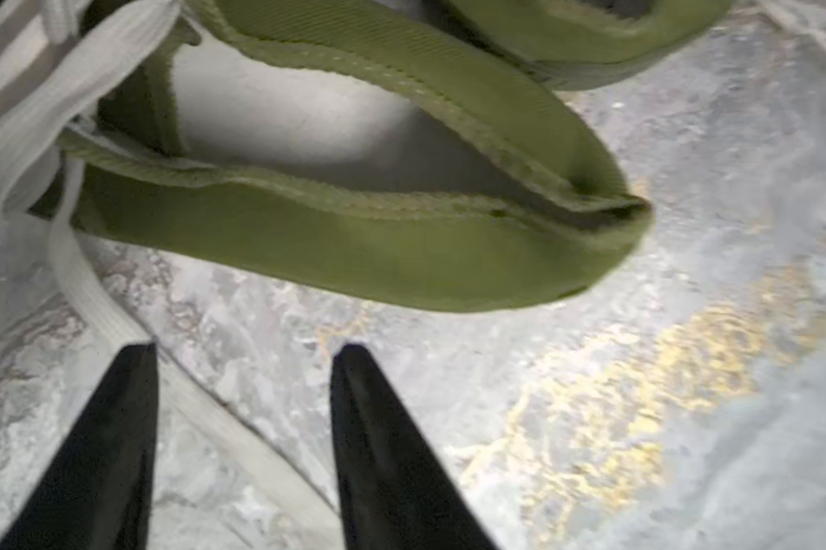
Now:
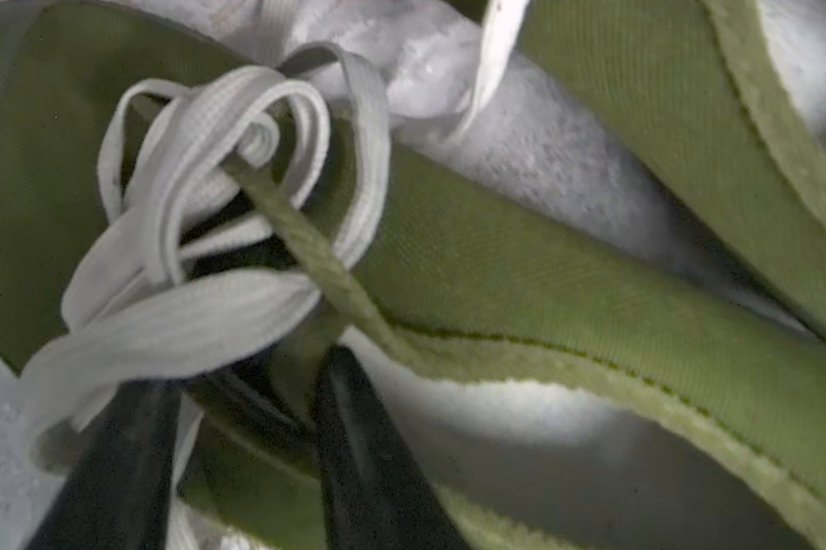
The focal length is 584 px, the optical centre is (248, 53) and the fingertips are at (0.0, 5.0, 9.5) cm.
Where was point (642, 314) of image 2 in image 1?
[389, 30]
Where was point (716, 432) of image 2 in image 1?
[427, 93]
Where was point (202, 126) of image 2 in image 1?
out of view
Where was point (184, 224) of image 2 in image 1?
out of view
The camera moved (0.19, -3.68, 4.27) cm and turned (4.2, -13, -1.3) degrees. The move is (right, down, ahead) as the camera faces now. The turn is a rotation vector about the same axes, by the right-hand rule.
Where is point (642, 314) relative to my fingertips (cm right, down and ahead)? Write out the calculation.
In image 1: (389, 30)
Lens distortion: small, but non-square pixels can throw off triangulation
Depth ≈ 10.1 cm
Right of the camera ≈ 6.8 cm
Down from the camera ≈ 4.2 cm
Offset = (right, down, depth) - fingertips = (6.8, 4.2, 10.1) - (0.0, 5.0, 9.5) = (6.8, -0.8, 0.6) cm
Would closing now pinch that exact spot? no
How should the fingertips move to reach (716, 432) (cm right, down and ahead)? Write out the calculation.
In image 1: (427, 93)
Lens distortion: small
Without the rotation = (427, 93) rotated by (-4.2, 13, 1.3) degrees = (587, 149)
Parallax in y = 149 - 432 = -283 px
Pixels from centre = 149 - 53 = 96 px
Depth = (focal length × move down - pixels from centre × move ahead) / parallax = (584 × (-3.68) - 96 × 4.27) / (-283) = (-2149.12 - 409.92) / (-283) = -2559.04 / (-283) = 9.0 cm
Right of the camera ≈ 7.3 cm
Down from the camera ≈ 5.5 cm
Offset = (right, down, depth) - fingertips = (7.3, 5.5, 9.0) - (0.0, 5.0, 9.5) = (7.3, 0.5, -0.5) cm
Would closing now pinch that exact spot? no
